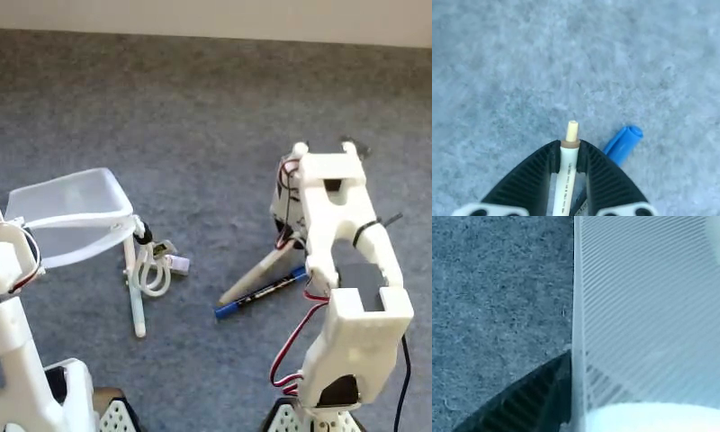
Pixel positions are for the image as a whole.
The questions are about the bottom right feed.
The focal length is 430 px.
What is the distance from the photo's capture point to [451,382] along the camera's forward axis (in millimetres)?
255

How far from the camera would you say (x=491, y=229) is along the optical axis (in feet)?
0.862

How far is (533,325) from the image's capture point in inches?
10.04

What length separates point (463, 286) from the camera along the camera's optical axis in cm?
26.0

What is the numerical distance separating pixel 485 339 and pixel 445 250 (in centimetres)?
6.0

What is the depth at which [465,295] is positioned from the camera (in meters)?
0.260

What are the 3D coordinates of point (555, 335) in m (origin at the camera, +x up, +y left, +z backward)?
(-0.007, 0.012, -0.253)

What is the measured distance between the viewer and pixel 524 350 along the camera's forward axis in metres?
0.254

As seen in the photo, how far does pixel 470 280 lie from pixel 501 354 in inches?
1.93

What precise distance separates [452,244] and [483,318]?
5.0 cm

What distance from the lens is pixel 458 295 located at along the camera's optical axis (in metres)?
0.260

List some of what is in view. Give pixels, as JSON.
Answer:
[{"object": "translucent mesh pouch", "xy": [701, 313]}]

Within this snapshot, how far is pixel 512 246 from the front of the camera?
0.855 ft

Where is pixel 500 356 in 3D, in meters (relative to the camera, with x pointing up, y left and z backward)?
(-0.019, 0.044, -0.255)
